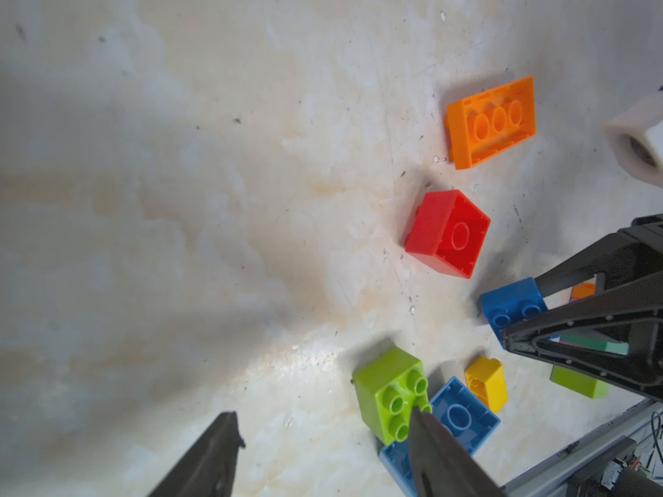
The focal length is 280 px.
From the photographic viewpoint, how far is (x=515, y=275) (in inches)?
8.23

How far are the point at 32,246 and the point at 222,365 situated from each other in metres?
0.069

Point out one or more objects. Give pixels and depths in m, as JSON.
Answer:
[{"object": "lime square plastic brick", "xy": [385, 389], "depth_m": 0.131}]

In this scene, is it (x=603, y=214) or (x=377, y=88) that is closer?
(x=377, y=88)

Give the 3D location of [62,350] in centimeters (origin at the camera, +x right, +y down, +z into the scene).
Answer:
(-8.5, 3.0, 8.1)

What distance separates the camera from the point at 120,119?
0.277 feet

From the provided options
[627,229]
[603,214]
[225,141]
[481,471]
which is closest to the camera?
[481,471]

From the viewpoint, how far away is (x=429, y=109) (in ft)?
0.489

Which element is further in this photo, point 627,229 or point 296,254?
point 627,229

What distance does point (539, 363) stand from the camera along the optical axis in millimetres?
248

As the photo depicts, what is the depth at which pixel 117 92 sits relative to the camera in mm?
84

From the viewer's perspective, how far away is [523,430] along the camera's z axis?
25.0 cm

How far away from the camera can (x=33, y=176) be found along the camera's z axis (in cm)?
7.5

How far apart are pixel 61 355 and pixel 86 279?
2.4 cm

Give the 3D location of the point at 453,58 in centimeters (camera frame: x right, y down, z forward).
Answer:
(6.3, -9.2, 15.3)

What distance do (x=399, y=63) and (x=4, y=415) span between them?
0.191m

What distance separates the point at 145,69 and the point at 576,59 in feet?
0.903

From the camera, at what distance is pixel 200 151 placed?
0.317ft
